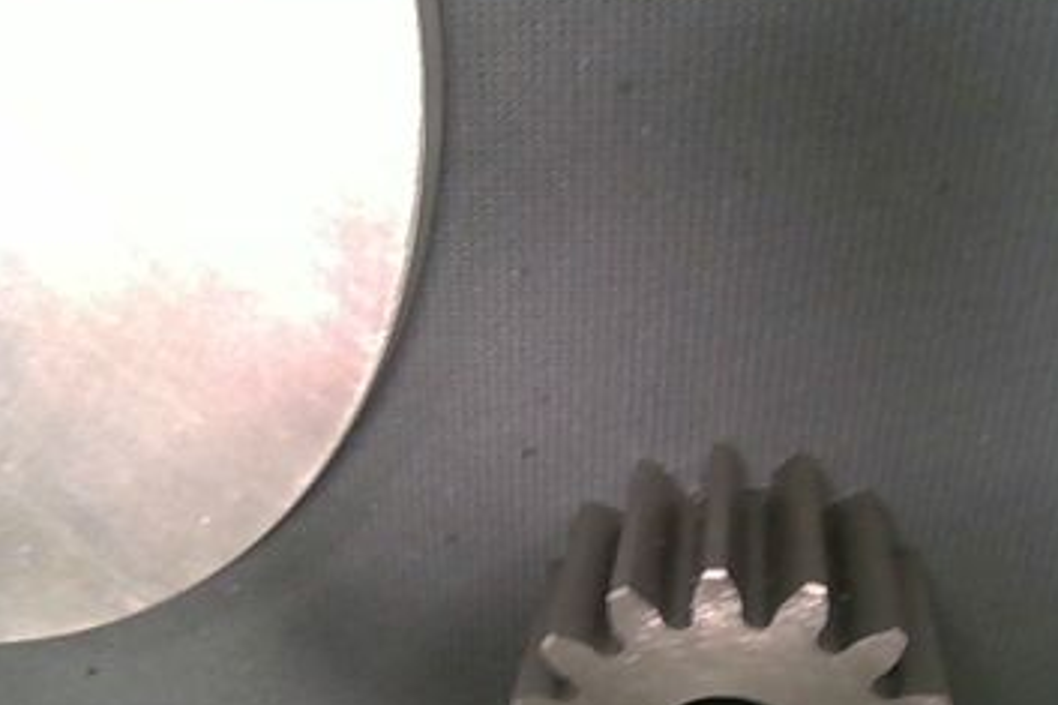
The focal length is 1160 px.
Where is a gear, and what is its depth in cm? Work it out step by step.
Position in the image: (732, 670)
Edge pixels: (515, 689), (940, 668)
Size in the image = √((940 − 515)² + (689 − 668)²) = 426 px
Real size ≈ 4.0 cm
Depth = focal length × real size ÷ size in the image = 1160 × 4.0 ÷ 426 = 10.9 cm
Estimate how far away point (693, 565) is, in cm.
11.0
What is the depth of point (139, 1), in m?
0.10
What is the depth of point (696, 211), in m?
0.11
